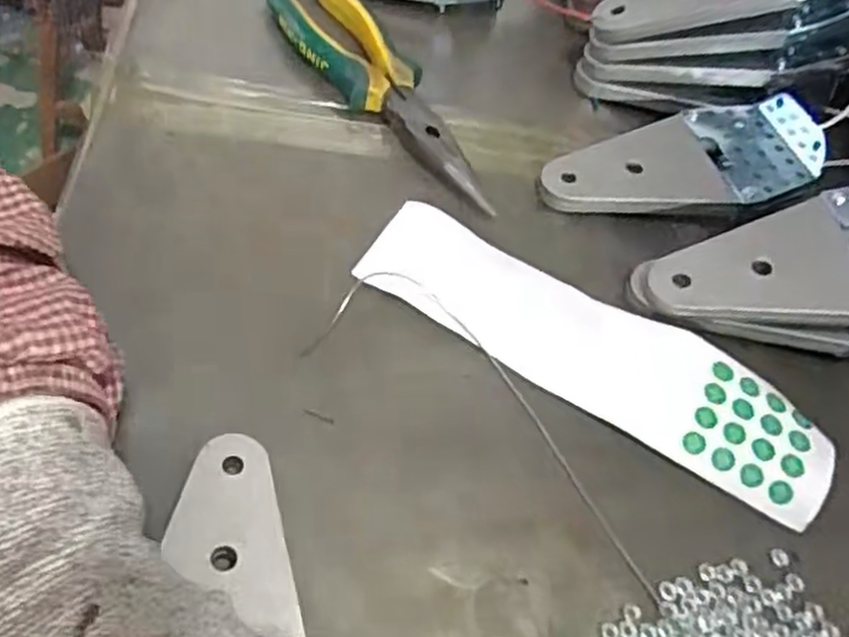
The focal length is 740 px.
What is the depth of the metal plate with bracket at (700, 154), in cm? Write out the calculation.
Edges: (538, 193), (825, 141)
Actual size ≈ 15.7 cm
Size in the image = √((825 - 538)² + (193 - 141)²) = 292 px
Depth = focal length · actual size / size in the image = 740 · 15.7 / 292 = 39.8 cm
